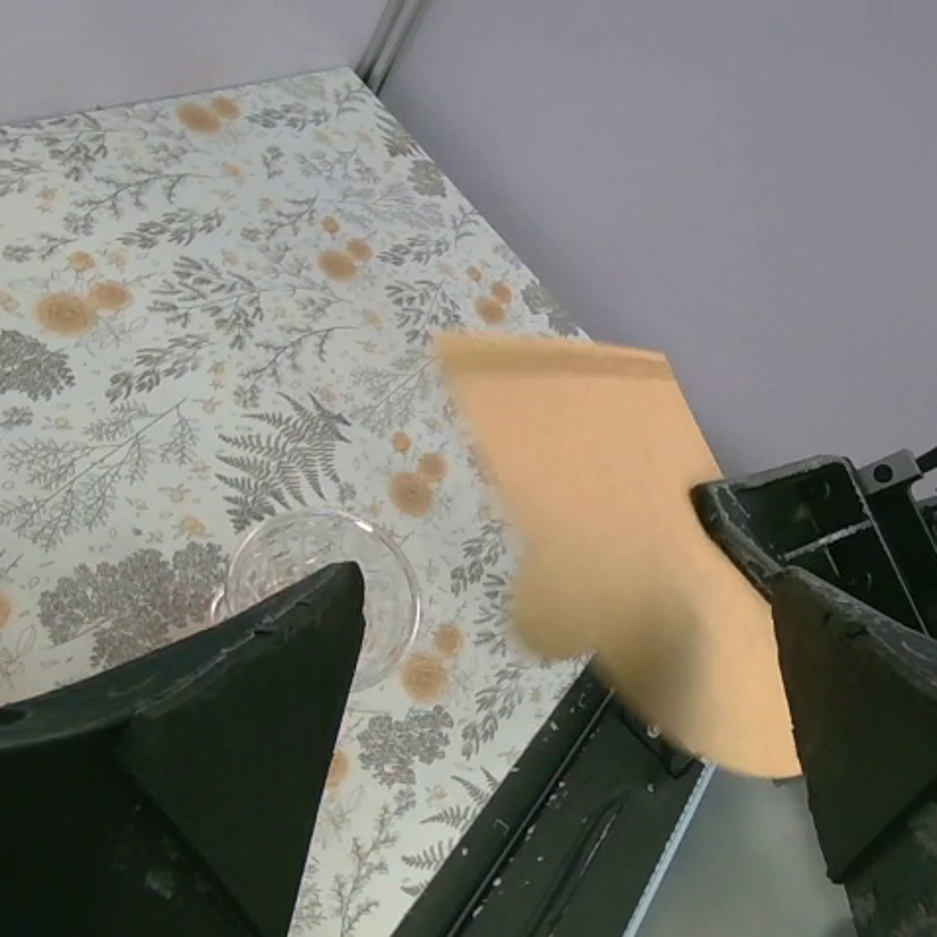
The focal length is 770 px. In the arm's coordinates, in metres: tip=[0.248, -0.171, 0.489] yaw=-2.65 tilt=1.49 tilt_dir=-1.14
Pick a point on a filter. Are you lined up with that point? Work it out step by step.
Filter: at (609, 534)
Where the gripper would land if it went straight down: (561, 579)
Gap right in the picture ≈ 0.006 m
Gap up in the picture ≈ 0.009 m
Picture right, in the arm's axes = (cos(yaw), sin(yaw)) = (cos(-2.65), sin(-2.65)) = (-0.882, -0.472)
Picture up, in the arm's axes = (-sin(yaw), cos(yaw)) = (0.472, -0.882)
Move = gap right * picture right + gap up * picture up = 0.006 * (-0.882, -0.472) + 0.009 * (0.472, -0.882) = (-0.001, -0.011) m
Goal = tip + move = (0.248, -0.171) + (-0.001, -0.011) = (0.247, -0.182) m
Distance to move = sqrt((-0.001)^2 + (-0.011)^2) = 0.011 m
Lined up (within 0.02 m)? 0.011 < 0.02, so yes
